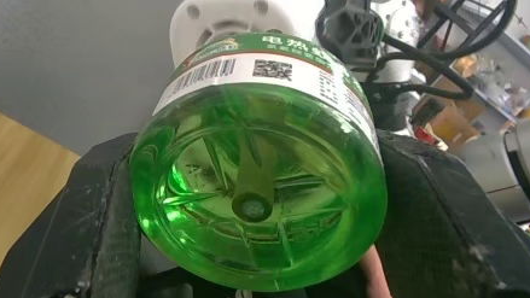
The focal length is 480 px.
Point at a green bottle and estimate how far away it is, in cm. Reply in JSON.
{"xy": [258, 187], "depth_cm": 8.9}
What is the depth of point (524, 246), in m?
0.061
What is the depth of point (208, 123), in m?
0.083
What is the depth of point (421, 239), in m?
0.072
